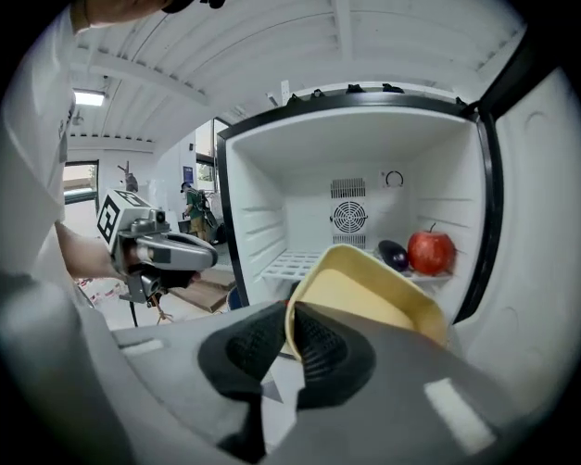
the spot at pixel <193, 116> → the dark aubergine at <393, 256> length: 2841mm.
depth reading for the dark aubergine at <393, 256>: 213mm.
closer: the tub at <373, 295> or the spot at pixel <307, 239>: The tub at <373, 295>.
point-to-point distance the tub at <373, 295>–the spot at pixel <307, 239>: 275mm.
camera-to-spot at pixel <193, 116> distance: 1533mm.
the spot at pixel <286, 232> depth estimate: 402mm.
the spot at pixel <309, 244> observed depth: 401mm.
